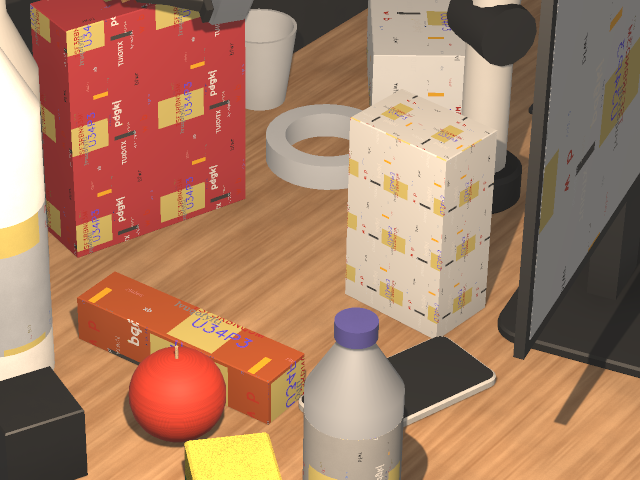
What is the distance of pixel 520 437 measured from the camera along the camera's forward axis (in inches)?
66.73

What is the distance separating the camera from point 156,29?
5.981ft

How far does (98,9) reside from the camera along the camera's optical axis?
180.3 cm

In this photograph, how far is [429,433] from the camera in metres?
1.697

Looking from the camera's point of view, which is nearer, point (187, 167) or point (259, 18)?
point (187, 167)

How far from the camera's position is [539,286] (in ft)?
5.085

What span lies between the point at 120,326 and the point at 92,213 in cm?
15.5

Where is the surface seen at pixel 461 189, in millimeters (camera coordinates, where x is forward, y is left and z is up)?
(1738, -110, 39)

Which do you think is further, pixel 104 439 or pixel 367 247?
pixel 367 247

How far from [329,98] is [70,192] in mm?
355

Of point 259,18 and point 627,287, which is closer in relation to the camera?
point 627,287

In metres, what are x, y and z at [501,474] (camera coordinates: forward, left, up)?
(1.658, -0.134, -0.173)

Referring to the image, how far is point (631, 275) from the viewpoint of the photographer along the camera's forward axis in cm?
186.3

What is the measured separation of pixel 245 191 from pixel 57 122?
0.215 metres

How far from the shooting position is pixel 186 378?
1.646 meters

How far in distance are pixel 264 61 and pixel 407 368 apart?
1.402 ft

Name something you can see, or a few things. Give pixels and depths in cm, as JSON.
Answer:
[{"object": "cup", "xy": [267, 57], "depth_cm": 206.3}]

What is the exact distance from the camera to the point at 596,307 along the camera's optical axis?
1823 mm
